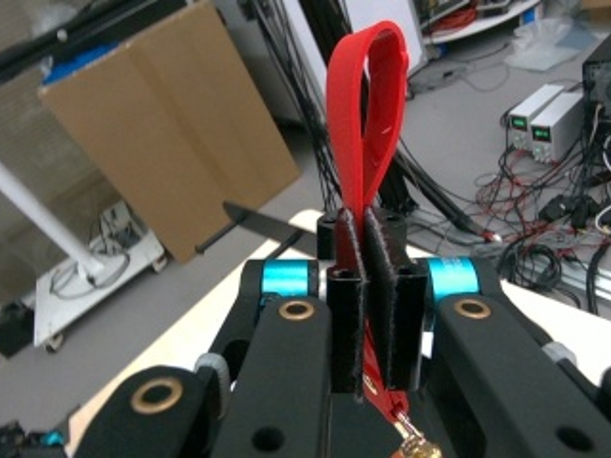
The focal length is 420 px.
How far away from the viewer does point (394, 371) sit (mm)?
It's about 85 mm away.
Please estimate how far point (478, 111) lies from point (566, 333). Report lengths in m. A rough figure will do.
~1.73 m
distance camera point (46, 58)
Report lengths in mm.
Its depth is about 1627 mm.
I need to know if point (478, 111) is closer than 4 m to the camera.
Yes
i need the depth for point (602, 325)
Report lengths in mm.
336 mm, roughly.
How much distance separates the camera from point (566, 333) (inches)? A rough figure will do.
I'd estimate 14 in.
